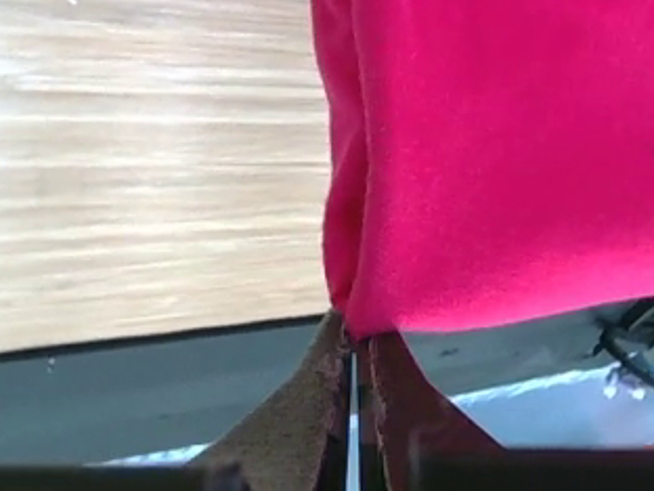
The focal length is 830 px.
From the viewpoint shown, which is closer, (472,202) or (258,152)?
(472,202)

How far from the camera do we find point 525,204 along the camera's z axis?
0.18 metres

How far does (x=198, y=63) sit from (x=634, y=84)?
0.11 m

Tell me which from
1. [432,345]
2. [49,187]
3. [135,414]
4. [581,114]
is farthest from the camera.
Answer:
[432,345]

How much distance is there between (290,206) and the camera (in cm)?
27.3

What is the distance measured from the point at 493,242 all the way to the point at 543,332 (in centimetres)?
29.2

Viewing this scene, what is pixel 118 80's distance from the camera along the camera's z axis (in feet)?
0.67

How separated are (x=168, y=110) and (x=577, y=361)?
365mm

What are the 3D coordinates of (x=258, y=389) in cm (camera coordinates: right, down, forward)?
(-3.1, 6.5, 38.0)

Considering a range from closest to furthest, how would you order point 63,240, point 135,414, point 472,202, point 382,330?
point 382,330, point 472,202, point 63,240, point 135,414

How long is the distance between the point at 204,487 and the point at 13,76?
0.576ft

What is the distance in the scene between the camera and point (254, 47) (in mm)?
208

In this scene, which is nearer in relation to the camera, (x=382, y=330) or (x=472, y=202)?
(x=382, y=330)

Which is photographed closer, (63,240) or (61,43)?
(61,43)

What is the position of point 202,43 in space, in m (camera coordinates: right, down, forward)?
(-0.030, -0.049, 0.201)

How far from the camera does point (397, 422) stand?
0.09 m

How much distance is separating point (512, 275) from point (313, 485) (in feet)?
0.35

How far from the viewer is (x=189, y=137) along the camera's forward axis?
22.9cm

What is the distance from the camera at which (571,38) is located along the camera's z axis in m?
0.19

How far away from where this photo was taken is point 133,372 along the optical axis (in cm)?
33.1

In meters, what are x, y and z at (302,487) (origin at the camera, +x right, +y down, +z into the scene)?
(-0.002, 0.022, 0.074)

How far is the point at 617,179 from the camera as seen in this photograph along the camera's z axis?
198 millimetres

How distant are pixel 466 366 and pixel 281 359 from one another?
12.9 cm
